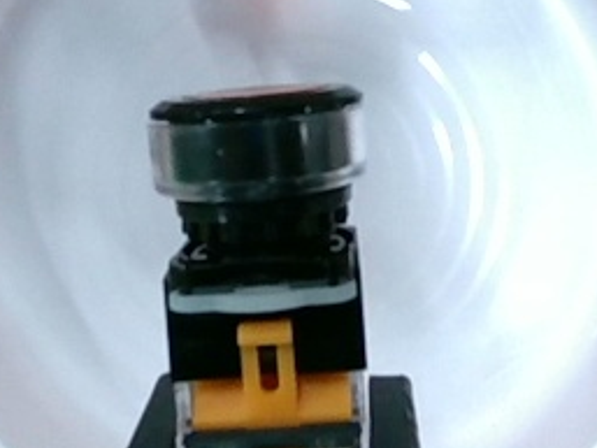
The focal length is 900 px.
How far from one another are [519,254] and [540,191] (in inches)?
0.65

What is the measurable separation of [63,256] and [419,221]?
0.088 meters

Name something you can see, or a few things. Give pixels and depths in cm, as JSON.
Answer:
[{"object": "orange switch", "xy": [261, 275], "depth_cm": 13.5}]

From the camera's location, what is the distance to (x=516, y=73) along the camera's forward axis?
8.34 inches

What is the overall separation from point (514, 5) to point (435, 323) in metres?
0.080

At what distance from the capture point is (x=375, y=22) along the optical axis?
0.212 metres

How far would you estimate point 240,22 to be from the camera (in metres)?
0.214

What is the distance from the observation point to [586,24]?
20.5 cm

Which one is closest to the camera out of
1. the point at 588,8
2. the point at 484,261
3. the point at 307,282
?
the point at 307,282

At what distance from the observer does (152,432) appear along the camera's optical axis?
0.474 feet

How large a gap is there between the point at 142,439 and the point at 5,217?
0.101 meters

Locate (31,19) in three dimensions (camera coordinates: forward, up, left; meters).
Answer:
(0.212, 0.049, 0.063)

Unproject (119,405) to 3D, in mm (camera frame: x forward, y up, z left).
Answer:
(235, -44, 44)

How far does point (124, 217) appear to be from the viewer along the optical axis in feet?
0.740

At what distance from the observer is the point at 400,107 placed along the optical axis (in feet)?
0.710

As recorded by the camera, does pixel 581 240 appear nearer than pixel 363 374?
No

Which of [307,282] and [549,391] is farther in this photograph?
[549,391]

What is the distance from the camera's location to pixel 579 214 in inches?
8.57
